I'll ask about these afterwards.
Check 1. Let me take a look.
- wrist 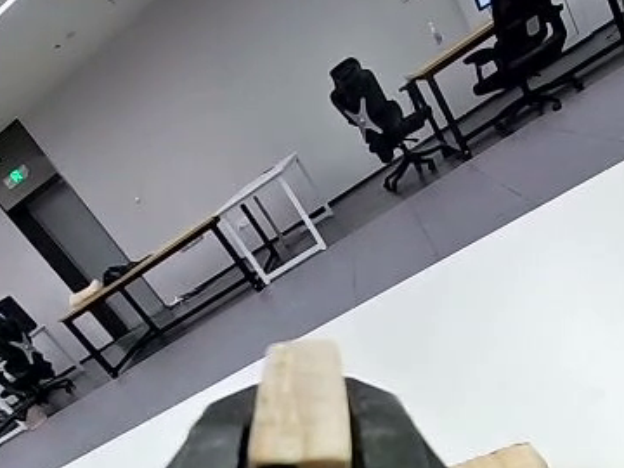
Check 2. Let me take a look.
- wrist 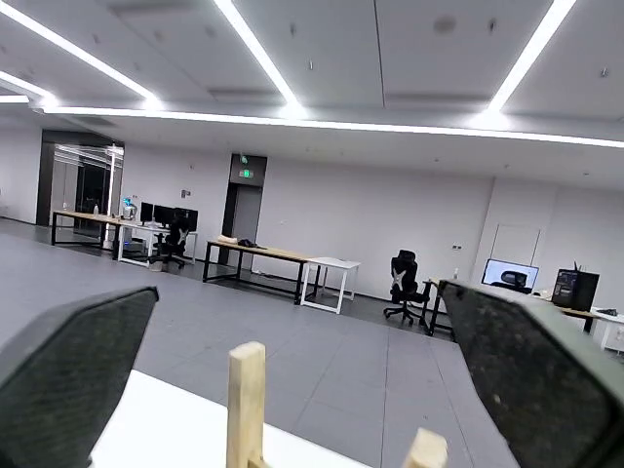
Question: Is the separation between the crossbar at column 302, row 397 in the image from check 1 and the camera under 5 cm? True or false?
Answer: False

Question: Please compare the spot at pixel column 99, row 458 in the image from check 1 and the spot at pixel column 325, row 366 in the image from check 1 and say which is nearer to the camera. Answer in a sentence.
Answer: Weighing the spot at pixel column 99, row 458 in the image from check 1 against the spot at pixel column 325, row 366 in the image from check 1 for camera distance, the nearer is the spot at pixel column 325, row 366 in the image from check 1.

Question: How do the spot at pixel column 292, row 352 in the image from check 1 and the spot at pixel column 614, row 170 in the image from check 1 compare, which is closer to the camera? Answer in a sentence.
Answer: Out of the spot at pixel column 292, row 352 in the image from check 1 and the spot at pixel column 614, row 170 in the image from check 1, closest to the camera is the spot at pixel column 292, row 352 in the image from check 1.

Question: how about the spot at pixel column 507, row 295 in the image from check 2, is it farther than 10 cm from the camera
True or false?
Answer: False

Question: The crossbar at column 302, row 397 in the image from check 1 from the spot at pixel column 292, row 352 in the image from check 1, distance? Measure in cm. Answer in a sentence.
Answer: The segment joining the crossbar at column 302, row 397 in the image from check 1 and the spot at pixel column 292, row 352 in the image from check 1 has a length of 1.4 cm.

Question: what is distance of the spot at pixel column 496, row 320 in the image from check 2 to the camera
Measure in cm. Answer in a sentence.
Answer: The camera sees the spot at pixel column 496, row 320 in the image from check 2 at a depth of 7.0 cm.

